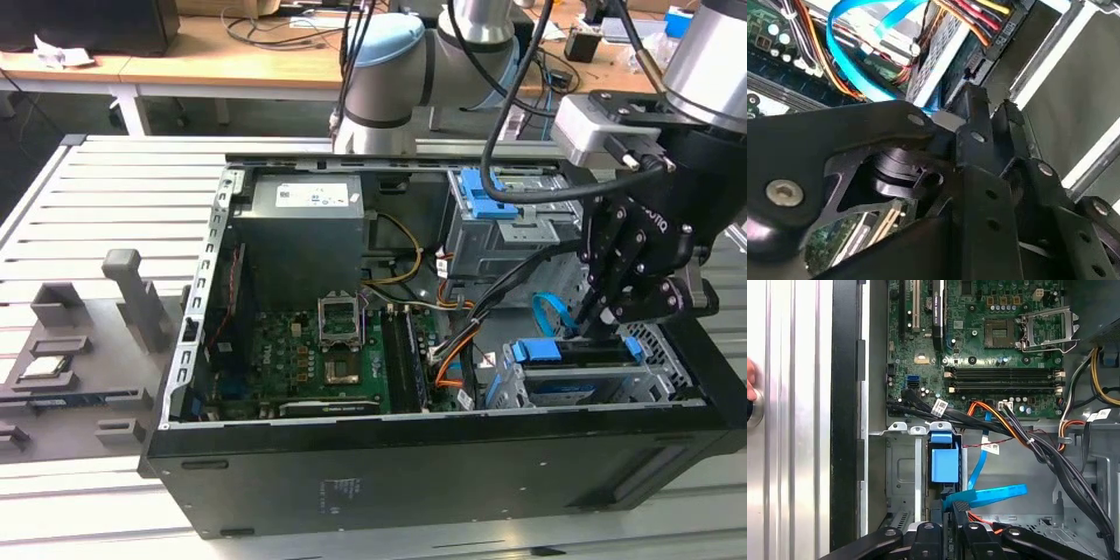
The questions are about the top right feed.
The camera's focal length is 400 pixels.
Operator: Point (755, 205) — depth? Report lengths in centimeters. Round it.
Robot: Maybe 7 cm.
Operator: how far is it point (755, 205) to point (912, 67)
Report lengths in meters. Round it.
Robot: Just about 0.20 m.
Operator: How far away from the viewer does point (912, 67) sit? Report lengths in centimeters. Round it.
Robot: 26 cm.
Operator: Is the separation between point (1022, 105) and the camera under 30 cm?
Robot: Yes.
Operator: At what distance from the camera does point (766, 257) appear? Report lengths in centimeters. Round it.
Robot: 7 cm, roughly.
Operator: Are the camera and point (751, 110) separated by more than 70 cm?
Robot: No.
